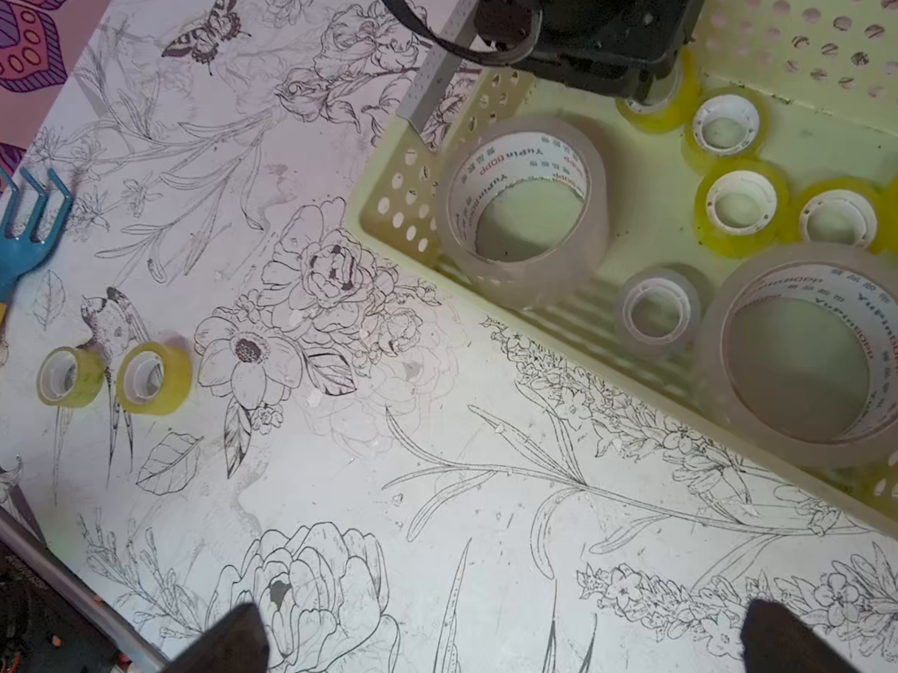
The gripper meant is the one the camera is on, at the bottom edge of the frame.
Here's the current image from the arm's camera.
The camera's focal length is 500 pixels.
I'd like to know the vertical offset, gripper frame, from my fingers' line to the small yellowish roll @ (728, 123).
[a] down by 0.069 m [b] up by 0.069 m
[b]
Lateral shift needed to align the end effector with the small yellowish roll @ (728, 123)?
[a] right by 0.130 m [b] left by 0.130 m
[a]
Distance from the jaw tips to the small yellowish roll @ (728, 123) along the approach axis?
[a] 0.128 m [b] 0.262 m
[b]
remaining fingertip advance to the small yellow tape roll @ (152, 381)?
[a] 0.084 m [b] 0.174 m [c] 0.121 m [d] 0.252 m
[d]
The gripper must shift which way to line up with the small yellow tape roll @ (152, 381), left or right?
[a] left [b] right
[a]
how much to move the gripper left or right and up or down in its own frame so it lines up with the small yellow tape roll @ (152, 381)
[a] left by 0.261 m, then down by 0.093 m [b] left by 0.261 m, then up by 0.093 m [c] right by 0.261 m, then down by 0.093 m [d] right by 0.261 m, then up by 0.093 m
[a]
